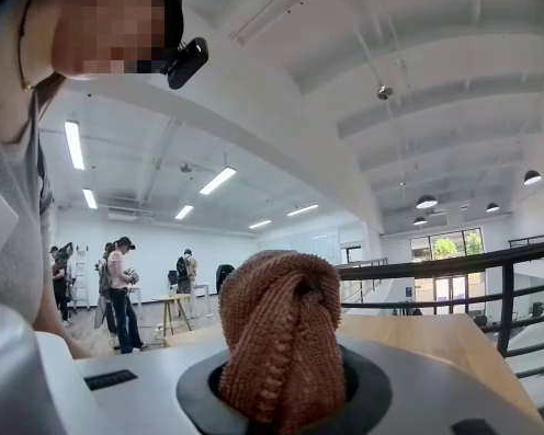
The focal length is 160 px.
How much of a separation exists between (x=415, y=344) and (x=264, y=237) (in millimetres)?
7450

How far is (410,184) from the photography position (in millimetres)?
4804

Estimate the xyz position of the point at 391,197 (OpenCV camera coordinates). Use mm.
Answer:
(4719, -941, 5781)

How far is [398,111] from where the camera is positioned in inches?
103.49

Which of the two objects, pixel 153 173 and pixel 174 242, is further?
pixel 174 242

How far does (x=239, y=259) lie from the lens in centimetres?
831.0

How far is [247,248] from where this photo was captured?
8.651m

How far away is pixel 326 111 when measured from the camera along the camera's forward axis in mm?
3019

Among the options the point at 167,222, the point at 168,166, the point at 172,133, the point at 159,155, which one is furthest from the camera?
the point at 167,222

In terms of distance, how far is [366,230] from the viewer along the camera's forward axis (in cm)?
576.1

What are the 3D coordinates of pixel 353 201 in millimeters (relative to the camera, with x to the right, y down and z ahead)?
(1872, -422, 3604)

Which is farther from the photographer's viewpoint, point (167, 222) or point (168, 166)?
point (167, 222)

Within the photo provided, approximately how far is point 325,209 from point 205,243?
5.690 m

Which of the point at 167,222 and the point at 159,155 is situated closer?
the point at 159,155

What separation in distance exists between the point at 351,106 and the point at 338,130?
68.3 centimetres

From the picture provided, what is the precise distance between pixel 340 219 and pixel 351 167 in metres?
3.062

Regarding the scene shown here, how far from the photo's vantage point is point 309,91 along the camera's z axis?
238.8 centimetres

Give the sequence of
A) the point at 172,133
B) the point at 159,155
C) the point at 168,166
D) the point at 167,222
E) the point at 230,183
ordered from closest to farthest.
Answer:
the point at 172,133, the point at 159,155, the point at 168,166, the point at 230,183, the point at 167,222

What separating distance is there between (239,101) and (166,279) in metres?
7.158

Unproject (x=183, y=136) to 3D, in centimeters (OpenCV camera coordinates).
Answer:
(-187.8, -176.7, 329.2)

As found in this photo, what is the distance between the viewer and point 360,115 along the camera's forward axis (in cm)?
300.6

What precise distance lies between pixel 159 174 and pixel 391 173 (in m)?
6.960

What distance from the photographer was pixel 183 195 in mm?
5732
